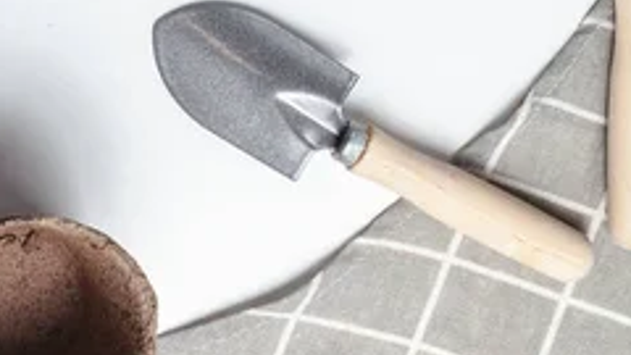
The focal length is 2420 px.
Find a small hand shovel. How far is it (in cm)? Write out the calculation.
Pixel: (311, 119)
Opposite edges: (153, 30), (584, 272)
Apparent size = √((584 - 153)² + (272 - 30)²) = 494 px
Physical size ≈ 19.9 cm
Depth = focal length · physical size / apparent size = 2420 · 19.9 / 494 = 97.5 cm
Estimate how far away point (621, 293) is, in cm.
99.2
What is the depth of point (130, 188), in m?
0.99
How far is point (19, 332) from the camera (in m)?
0.97
